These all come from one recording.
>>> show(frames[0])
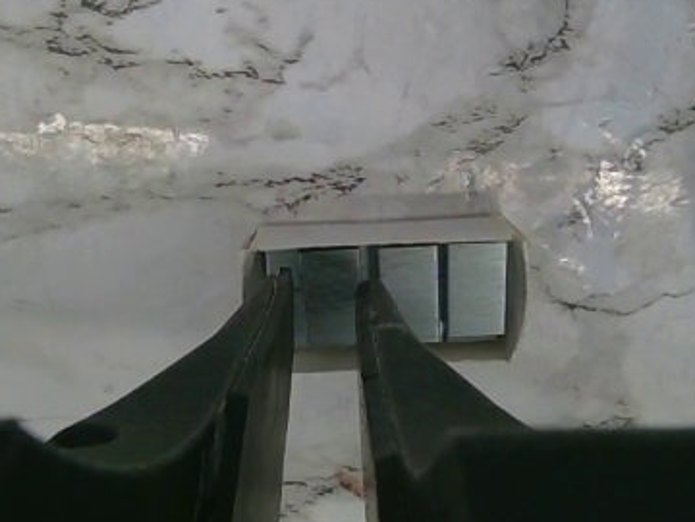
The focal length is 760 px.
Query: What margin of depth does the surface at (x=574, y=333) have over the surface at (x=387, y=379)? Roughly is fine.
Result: 85mm.
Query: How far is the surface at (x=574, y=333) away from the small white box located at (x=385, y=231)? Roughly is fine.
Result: 55mm.
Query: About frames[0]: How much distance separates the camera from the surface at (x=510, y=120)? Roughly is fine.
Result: 156mm.
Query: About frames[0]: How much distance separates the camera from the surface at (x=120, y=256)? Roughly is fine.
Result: 167mm.
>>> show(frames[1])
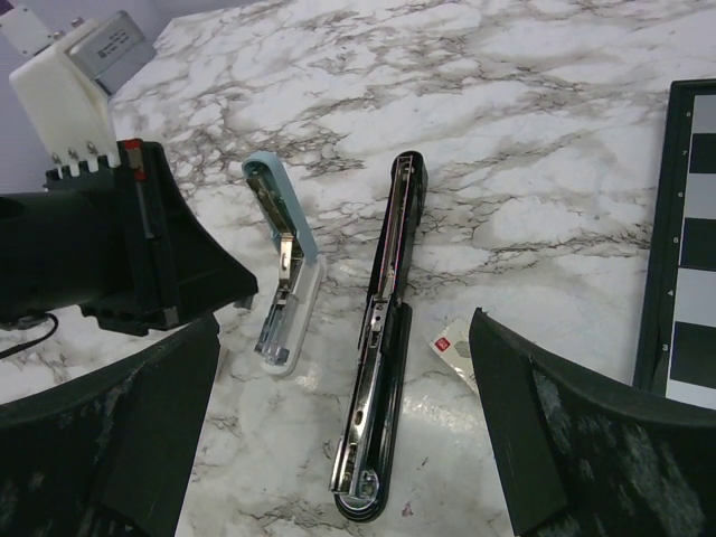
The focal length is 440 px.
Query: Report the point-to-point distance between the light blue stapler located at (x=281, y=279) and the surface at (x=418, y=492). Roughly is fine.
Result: 190mm.
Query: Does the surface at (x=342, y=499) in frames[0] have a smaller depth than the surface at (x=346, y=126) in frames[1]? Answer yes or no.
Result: Yes.
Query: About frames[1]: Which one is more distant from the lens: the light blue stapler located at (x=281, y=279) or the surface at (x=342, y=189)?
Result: The surface at (x=342, y=189).
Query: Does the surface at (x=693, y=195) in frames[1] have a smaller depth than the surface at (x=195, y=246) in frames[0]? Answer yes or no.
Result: No.
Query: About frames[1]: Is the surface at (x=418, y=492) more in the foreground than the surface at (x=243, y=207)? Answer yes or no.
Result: Yes.
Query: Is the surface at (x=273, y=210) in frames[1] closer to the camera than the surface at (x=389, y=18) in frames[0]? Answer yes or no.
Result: No.
